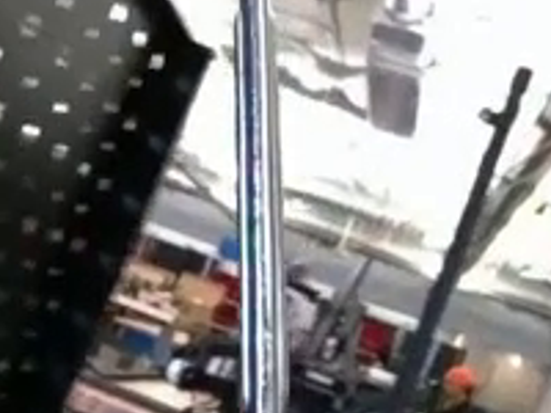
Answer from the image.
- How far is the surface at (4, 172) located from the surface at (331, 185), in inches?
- Approx. 195.6 inches.
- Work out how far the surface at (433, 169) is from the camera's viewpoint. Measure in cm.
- Approx. 518.0 centimetres.
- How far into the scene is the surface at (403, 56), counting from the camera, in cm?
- Approx. 494.0 centimetres.
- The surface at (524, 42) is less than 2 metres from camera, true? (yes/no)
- No.
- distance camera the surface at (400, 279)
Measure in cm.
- Approx. 495.4 centimetres.
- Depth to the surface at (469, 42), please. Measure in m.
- Approx. 4.588 metres.
